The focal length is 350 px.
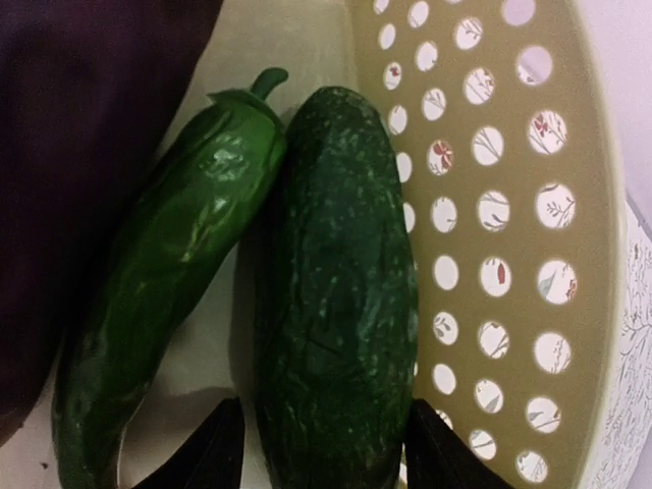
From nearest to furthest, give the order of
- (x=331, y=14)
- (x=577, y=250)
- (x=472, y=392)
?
(x=577, y=250), (x=472, y=392), (x=331, y=14)

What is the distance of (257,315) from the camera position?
80 millimetres

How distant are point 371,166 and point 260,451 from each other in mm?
95

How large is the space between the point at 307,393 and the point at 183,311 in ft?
0.108

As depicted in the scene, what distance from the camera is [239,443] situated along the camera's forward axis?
8.9 cm

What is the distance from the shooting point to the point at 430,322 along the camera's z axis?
0.293ft

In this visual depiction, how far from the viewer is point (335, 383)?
6.9 centimetres

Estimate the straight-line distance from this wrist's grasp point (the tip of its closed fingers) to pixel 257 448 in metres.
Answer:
0.028

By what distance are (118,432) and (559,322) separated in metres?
0.101

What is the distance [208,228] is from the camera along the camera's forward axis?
0.070 m

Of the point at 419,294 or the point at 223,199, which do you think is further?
the point at 419,294

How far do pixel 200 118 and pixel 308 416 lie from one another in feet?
0.234

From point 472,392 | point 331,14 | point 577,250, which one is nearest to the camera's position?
point 577,250

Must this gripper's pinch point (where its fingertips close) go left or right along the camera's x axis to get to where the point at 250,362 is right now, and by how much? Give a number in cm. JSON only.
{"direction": "left", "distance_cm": 2.2}

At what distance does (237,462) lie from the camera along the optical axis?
8.4cm

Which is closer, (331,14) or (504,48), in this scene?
(504,48)

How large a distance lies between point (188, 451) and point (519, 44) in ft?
0.374

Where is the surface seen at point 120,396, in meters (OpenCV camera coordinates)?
(-0.045, 0.035, 0.063)

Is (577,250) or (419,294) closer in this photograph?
(577,250)

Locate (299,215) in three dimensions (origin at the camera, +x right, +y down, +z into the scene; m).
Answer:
(-0.005, -0.005, 0.074)

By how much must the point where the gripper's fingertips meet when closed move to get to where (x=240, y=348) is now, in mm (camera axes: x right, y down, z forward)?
(-25, -20, 4)

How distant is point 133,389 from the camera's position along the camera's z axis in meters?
0.065

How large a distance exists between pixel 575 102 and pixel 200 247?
8.1 cm

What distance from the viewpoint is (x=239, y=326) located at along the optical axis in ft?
0.320

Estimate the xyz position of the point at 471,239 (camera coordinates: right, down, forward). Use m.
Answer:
(0.035, 0.000, 0.077)

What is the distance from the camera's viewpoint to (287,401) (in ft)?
0.232
